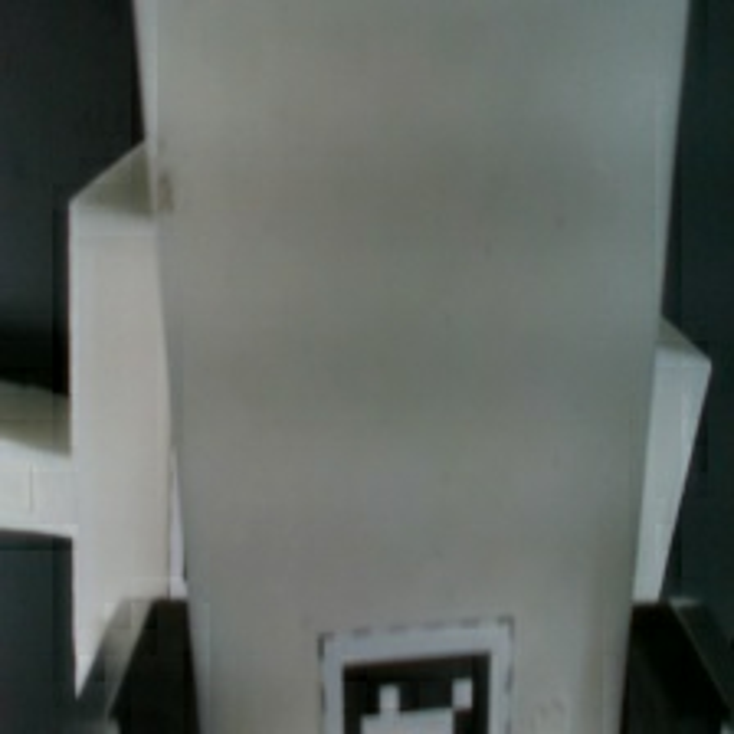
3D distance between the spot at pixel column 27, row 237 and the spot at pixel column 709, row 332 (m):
0.304
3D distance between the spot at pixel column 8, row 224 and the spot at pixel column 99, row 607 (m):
0.144
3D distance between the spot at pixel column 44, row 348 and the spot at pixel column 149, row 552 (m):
0.137
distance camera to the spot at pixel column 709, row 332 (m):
0.246
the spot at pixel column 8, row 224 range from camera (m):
0.213
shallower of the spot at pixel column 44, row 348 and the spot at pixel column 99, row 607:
spot at pixel column 99, row 607
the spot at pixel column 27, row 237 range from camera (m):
0.214
